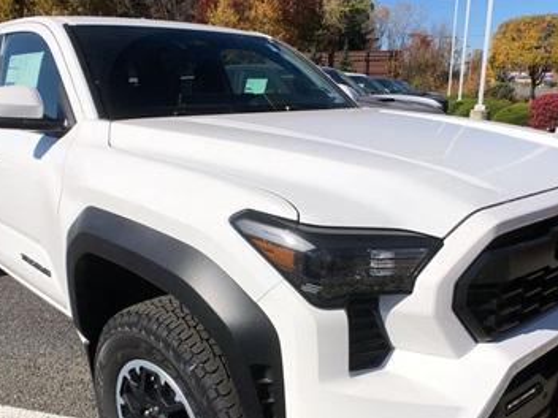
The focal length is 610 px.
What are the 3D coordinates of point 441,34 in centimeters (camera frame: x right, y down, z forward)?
(1561, -1666, 6169)

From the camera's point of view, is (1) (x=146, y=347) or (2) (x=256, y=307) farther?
(1) (x=146, y=347)

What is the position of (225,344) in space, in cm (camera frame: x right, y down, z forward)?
(-15, 37, 164)

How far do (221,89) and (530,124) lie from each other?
14.3 metres

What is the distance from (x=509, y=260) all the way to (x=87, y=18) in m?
2.54

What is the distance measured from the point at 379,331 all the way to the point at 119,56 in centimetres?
182

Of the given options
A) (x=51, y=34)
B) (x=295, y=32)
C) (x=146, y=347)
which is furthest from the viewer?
(x=295, y=32)

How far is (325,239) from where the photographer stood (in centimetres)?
156

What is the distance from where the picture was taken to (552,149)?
232 cm

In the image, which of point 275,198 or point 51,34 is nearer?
point 275,198

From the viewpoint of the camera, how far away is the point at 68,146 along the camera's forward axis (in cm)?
242

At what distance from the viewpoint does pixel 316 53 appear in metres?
44.4

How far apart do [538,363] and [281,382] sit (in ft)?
2.39

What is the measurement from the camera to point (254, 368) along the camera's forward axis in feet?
5.26

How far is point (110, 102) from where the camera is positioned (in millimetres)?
2530

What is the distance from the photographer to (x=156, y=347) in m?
1.87

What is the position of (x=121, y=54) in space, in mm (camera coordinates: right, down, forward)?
(-699, -674, 2788)

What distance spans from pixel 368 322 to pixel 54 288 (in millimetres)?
1655

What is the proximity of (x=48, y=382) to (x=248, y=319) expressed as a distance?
213cm

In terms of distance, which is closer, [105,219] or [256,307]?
[256,307]

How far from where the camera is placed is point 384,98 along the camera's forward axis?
13.7 feet

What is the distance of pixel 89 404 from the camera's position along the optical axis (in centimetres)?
301

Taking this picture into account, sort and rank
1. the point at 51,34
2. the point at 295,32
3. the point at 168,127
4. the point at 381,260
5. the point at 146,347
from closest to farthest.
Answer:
the point at 381,260, the point at 146,347, the point at 168,127, the point at 51,34, the point at 295,32
